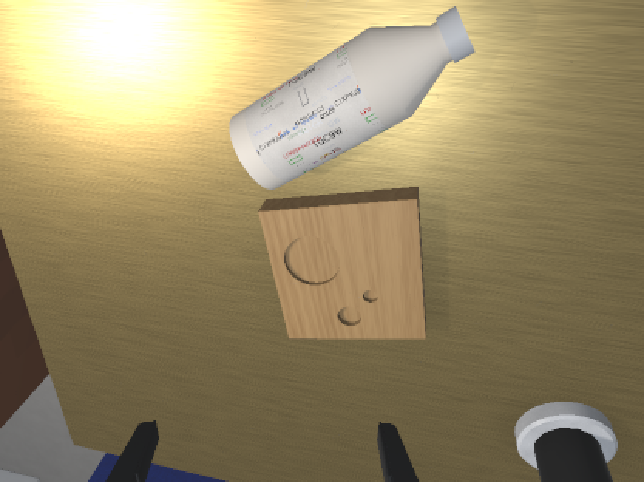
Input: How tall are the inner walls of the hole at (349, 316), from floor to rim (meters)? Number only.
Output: 0.006
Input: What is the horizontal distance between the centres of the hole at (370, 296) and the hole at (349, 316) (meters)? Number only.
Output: 0.031
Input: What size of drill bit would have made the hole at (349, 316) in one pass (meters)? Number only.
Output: 0.022
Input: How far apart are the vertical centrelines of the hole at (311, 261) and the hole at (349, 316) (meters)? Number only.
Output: 0.066
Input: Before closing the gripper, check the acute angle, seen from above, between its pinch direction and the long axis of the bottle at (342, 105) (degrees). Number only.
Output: 33
